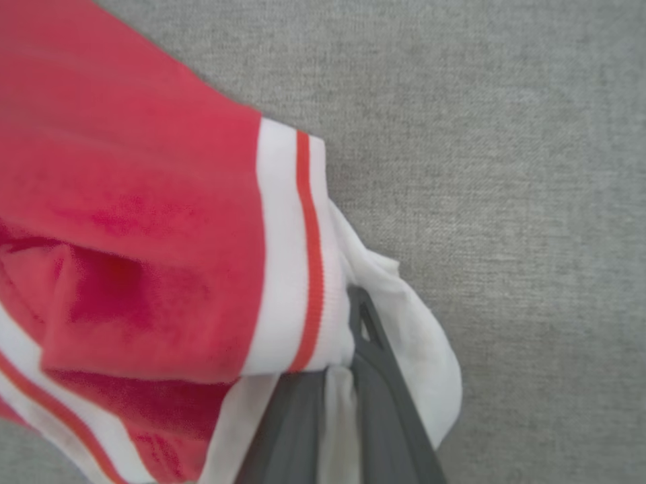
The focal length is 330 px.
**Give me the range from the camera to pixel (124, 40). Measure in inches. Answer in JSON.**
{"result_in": 5}

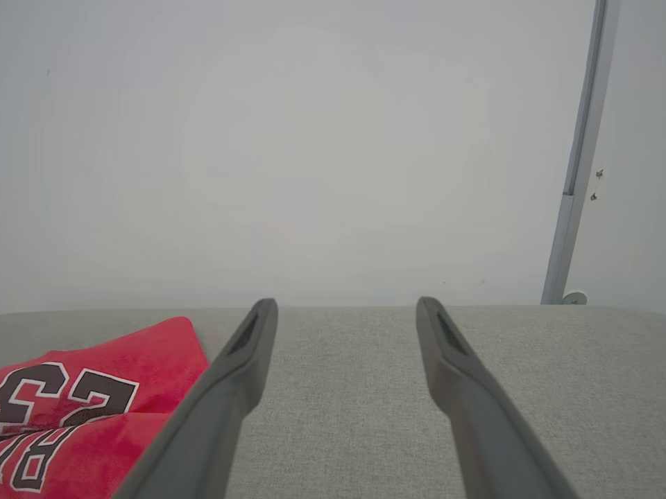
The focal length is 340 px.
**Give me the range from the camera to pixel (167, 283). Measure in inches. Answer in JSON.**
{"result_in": 25}

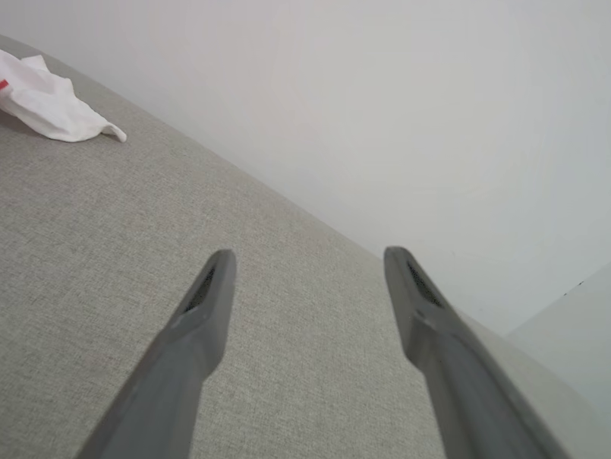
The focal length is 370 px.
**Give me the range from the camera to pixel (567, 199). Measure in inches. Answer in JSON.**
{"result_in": 25}

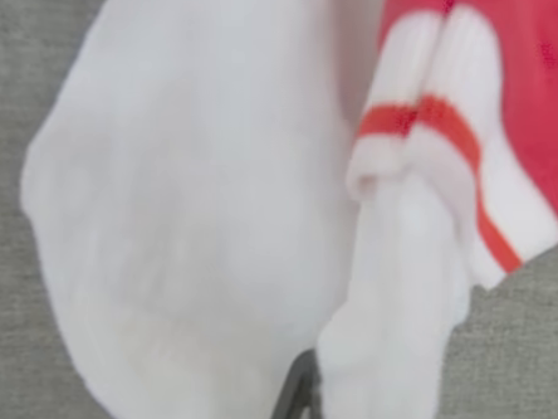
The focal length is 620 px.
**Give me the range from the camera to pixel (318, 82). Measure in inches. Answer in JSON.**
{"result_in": 5}

